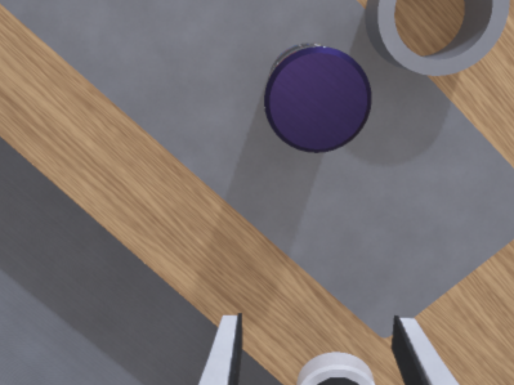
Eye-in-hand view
Range to the can @ x=317, y=98? About 26.6 centimeters from the camera.
Looking at the gripper, is the roll of tape @ x=478, y=4 off to its left or its right? The answer is right.
how much up/down does the arm need to go, in the gripper's own frame, to face the roll of tape @ x=478, y=4 straight on You need 9.2 centimeters up.
What left/right and up/down correction puts the can @ x=317, y=98 dead ahead of the jaws? Go 1.8 centimeters to the right and 2.6 centimeters up.
Is the point at x=132, y=10 rightward of where the gripper currently is? Write 1 for yes and 0 for no. 0
how far till the fingertips are even with the point at x=291, y=249 That'd be 30.1 centimeters.
What's the depth to the point at x=132, y=10? I'd estimate 35.9 centimeters.
Robot self-check: advance 40 centimeters in gripper direction; still short of the roll of tape @ x=478, y=4? Write 1 for yes and 0 for no. 0
